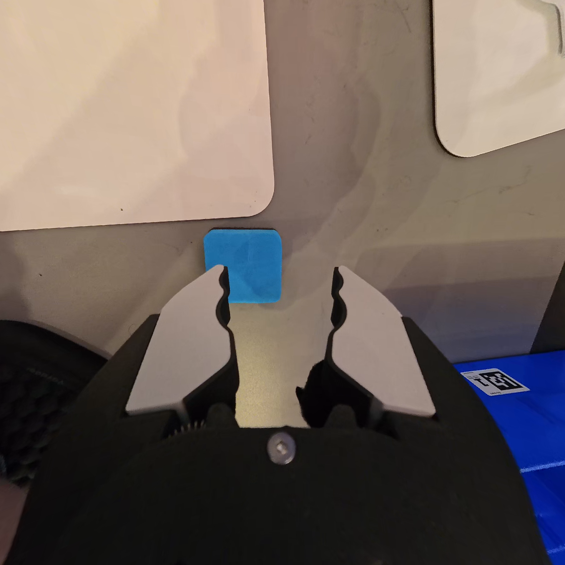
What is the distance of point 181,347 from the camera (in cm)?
7.6

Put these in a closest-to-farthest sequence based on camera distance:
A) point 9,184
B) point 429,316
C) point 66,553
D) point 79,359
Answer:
point 66,553 → point 9,184 → point 79,359 → point 429,316

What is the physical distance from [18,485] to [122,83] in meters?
0.320

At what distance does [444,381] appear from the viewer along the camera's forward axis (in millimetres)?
68

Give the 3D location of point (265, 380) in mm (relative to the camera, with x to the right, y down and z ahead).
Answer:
(-16, 90, 218)

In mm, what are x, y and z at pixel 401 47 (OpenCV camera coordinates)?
(73, -145, 146)

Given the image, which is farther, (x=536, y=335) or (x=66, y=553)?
(x=536, y=335)

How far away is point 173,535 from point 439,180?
0.745 ft

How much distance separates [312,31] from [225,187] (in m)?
0.101

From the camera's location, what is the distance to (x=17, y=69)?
0.125 m

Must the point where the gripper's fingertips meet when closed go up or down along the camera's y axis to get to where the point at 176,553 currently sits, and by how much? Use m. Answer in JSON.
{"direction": "down", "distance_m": 0.051}

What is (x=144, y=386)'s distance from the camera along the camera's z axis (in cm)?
6.5

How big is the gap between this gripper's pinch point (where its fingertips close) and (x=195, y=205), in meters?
0.074

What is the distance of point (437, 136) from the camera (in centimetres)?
16.7

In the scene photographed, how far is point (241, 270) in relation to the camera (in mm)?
159

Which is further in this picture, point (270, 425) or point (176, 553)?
point (270, 425)

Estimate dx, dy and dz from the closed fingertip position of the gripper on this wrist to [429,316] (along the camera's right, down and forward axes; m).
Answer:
(0.137, 0.040, 0.075)

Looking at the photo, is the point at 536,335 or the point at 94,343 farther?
the point at 536,335

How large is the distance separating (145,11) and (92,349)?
218mm

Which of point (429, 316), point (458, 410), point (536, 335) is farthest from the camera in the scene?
point (536, 335)

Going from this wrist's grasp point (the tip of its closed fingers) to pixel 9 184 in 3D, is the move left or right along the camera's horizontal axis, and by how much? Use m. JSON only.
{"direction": "left", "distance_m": 0.162}

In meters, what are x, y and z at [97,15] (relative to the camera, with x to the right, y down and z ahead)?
(-0.095, -0.138, 0.122)

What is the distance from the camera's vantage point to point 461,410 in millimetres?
61

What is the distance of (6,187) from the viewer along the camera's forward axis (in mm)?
141

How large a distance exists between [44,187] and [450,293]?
0.312 metres

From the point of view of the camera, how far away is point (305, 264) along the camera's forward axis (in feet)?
0.609

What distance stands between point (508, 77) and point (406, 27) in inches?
3.10
